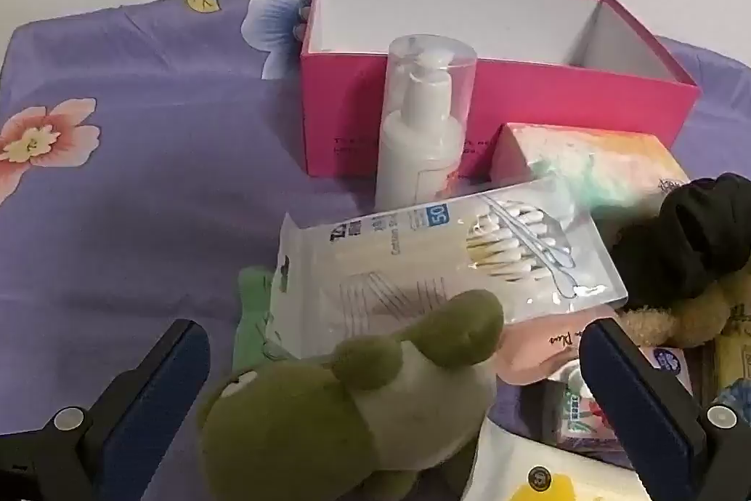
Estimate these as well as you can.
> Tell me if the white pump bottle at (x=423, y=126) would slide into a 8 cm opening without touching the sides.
Yes.
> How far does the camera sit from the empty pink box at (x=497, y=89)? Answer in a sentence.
The camera sees the empty pink box at (x=497, y=89) at a depth of 26.3 cm.
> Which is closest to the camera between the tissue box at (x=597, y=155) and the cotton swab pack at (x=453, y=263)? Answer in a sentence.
For the tissue box at (x=597, y=155) versus the cotton swab pack at (x=453, y=263), closer to the camera is the cotton swab pack.
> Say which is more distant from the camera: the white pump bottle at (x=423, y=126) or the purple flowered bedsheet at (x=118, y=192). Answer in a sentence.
Out of the white pump bottle at (x=423, y=126) and the purple flowered bedsheet at (x=118, y=192), the one further from the camera is the purple flowered bedsheet.
